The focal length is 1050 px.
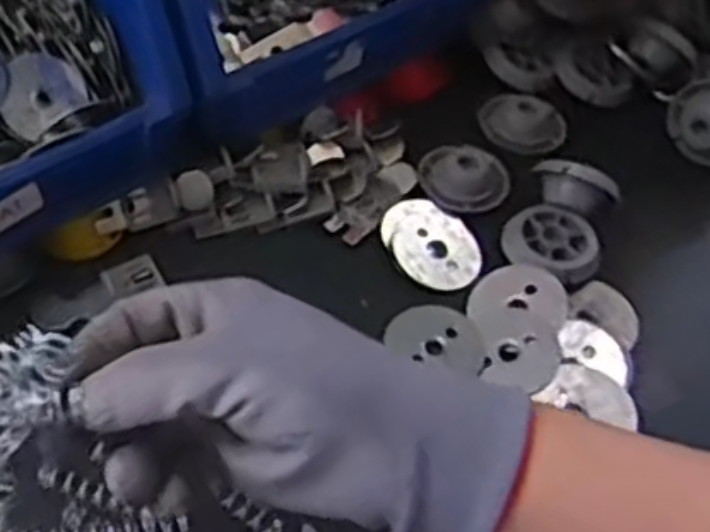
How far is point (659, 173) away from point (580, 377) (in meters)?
0.172

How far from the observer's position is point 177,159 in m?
0.522

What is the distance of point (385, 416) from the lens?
0.345m

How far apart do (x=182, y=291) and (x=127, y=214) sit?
16.9 cm

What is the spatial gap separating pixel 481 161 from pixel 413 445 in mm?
263

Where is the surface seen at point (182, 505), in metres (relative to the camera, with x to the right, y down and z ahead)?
(-0.072, 0.098, 0.436)

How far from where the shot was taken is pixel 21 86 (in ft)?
1.597

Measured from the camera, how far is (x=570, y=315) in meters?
0.540

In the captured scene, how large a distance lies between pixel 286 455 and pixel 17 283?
0.732 feet

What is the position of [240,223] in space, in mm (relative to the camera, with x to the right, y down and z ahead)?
(-60, -22, 546)

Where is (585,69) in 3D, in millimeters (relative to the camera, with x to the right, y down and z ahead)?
(134, -117, 637)

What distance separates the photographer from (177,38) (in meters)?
0.483

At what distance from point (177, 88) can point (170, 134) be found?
0.98 inches

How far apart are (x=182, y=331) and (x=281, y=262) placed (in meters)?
0.184

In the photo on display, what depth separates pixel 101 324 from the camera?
1.212 ft

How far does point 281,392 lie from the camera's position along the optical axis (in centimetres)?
33.2

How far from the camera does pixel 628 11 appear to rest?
0.623m

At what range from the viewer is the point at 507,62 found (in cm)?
63.6
